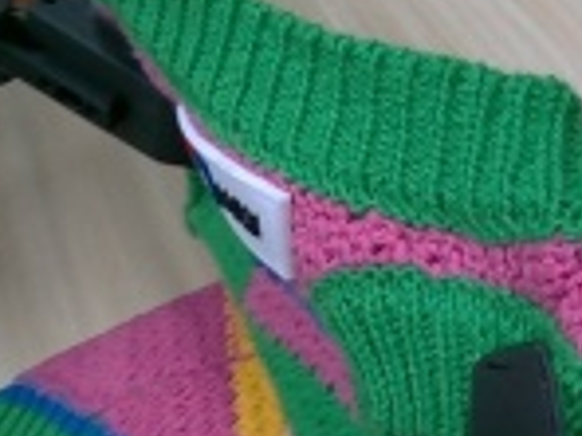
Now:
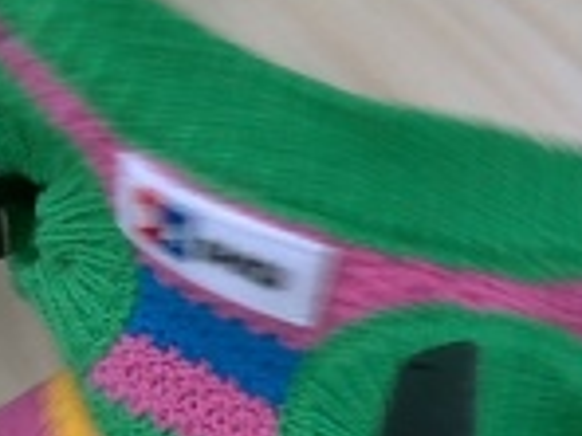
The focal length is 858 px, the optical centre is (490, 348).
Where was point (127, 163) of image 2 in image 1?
moved
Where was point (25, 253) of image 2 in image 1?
moved
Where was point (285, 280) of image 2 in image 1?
moved
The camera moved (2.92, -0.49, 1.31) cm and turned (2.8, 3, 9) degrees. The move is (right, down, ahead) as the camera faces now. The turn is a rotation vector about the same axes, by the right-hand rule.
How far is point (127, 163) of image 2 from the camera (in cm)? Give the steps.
Match in image 1: it moved, so can't triangulate
Depth ≈ 16.4 cm
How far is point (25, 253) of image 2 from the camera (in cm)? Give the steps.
Match in image 1: it moved, so can't triangulate
Depth ≈ 17.5 cm
